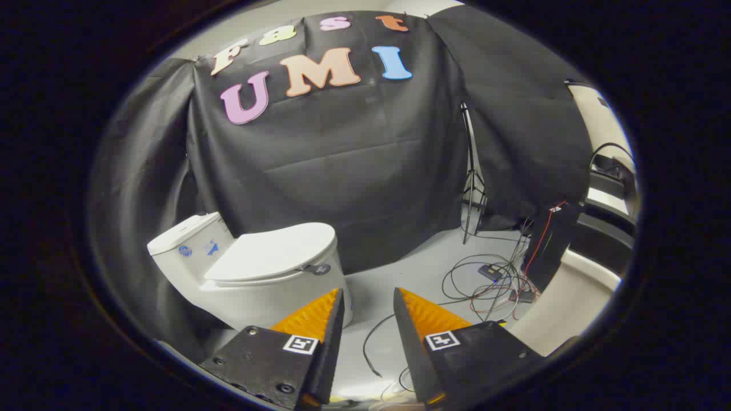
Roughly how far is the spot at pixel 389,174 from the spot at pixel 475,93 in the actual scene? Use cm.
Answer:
64.4
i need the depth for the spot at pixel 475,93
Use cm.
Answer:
57.3
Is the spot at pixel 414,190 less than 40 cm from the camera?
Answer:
no
